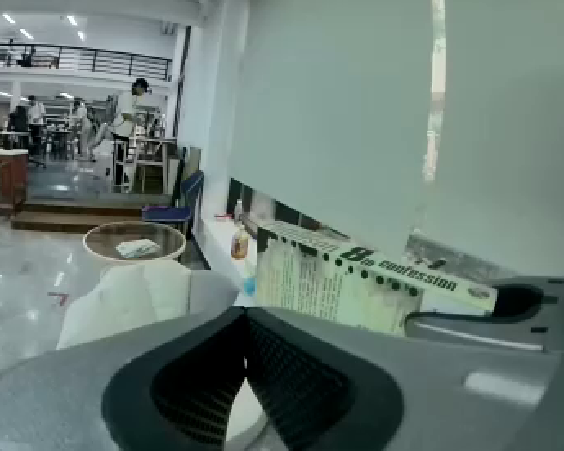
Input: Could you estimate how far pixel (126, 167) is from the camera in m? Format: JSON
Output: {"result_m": 2.84}
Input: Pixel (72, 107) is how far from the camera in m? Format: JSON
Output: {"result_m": 2.90}
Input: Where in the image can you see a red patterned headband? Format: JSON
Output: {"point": null}
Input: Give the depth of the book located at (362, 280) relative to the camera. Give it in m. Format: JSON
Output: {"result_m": 0.21}
